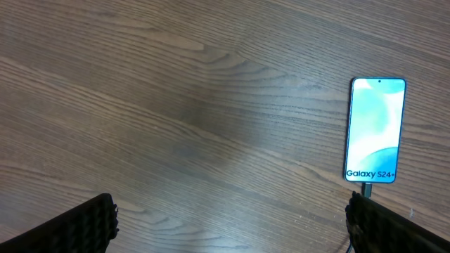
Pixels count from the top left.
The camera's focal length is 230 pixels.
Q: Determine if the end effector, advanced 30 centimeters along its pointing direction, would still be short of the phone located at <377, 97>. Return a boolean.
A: False
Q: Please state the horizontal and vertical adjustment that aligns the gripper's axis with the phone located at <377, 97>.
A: Right 8.7 inches and down 1.3 inches
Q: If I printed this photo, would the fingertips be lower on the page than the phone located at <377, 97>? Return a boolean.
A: True
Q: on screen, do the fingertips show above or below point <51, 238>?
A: Above
